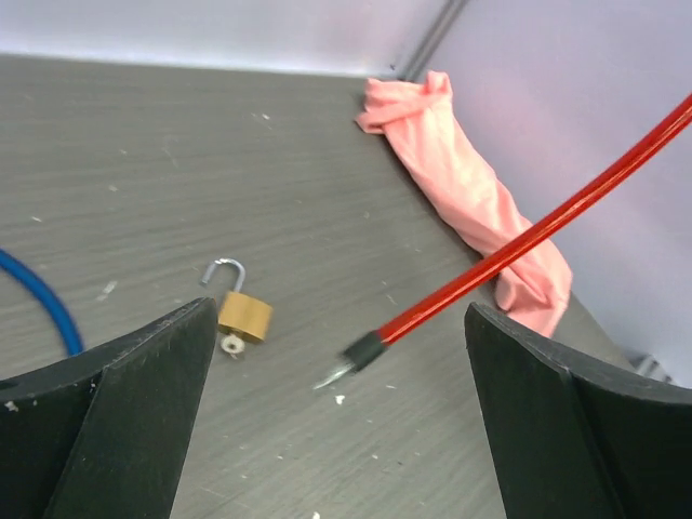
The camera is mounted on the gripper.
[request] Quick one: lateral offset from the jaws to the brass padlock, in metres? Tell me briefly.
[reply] 0.097 meters left to line up with the brass padlock.
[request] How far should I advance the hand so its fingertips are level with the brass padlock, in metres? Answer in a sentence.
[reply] The brass padlock is 0.139 meters ahead.
